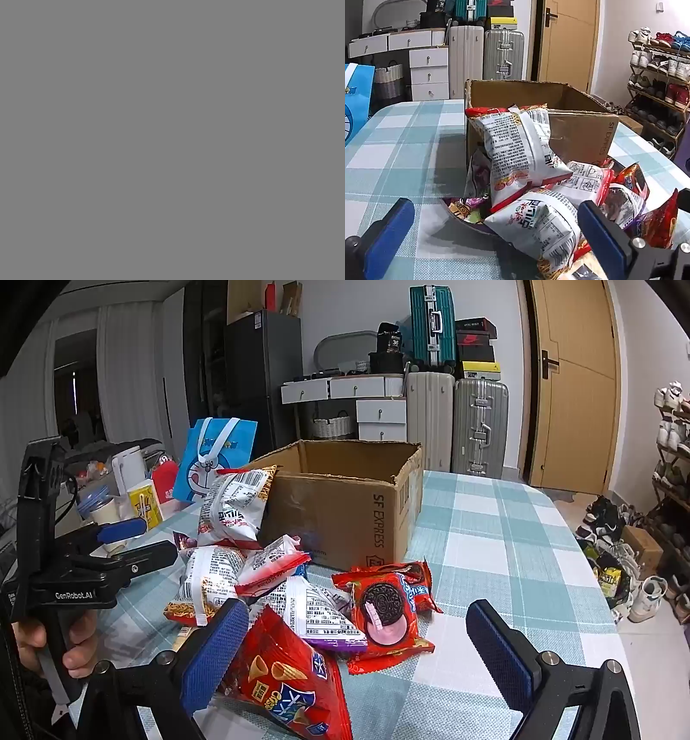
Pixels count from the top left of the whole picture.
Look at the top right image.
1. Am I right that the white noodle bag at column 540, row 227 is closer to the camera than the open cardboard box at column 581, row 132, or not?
Yes.
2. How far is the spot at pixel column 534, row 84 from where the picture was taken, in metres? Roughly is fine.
About 0.35 metres.
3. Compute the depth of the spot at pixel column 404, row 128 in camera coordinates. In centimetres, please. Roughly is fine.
Roughly 37 centimetres.
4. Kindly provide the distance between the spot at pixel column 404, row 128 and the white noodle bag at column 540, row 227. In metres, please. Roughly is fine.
I'd say 0.36 metres.
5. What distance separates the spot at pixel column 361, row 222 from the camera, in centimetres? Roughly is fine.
That's 15 centimetres.
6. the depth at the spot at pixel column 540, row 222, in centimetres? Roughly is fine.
About 13 centimetres from the camera.
